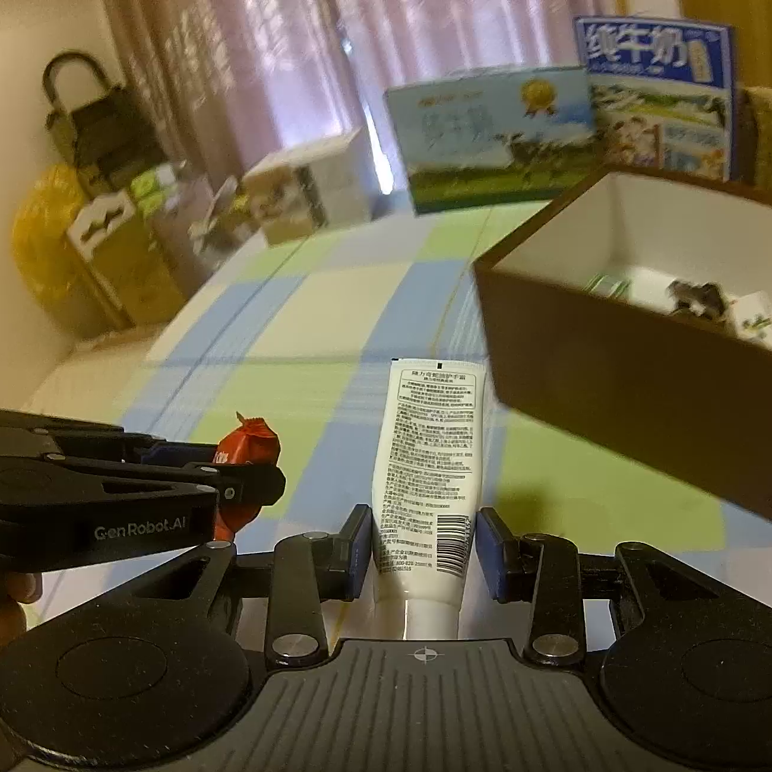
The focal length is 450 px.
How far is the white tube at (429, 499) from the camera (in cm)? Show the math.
Physical size ≈ 3.6 cm
Edge pixels: (371, 496), (479, 502)
Apparent size = sqrt((479 - 371)^2 + (502 - 496)^2) = 108 px
Distance = focal length * physical size / apparent size = 450 * 3.6 / 108 = 15.0 cm
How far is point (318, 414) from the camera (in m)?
0.370
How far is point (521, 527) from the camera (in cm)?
25.8
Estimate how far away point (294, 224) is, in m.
0.638
